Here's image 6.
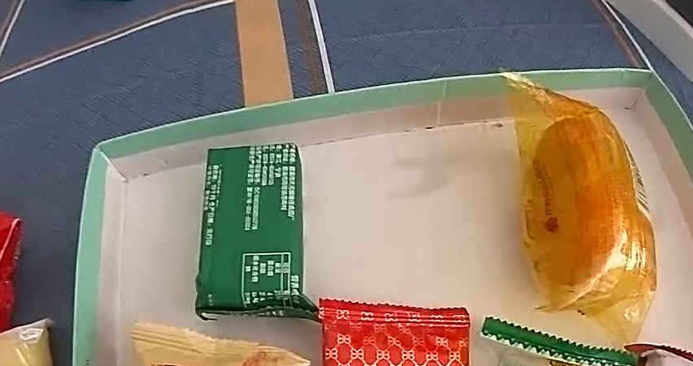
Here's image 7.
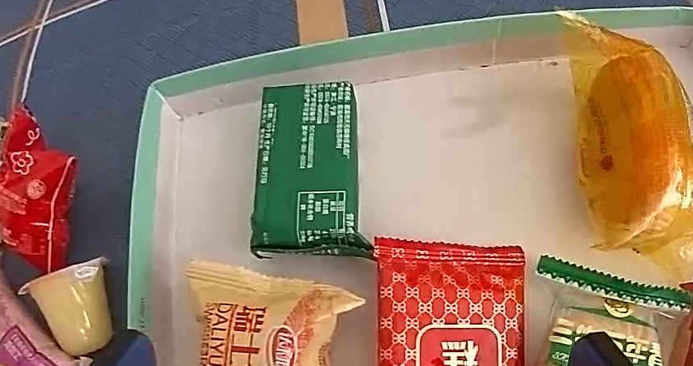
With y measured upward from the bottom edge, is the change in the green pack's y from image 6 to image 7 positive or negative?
positive
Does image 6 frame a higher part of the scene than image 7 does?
yes
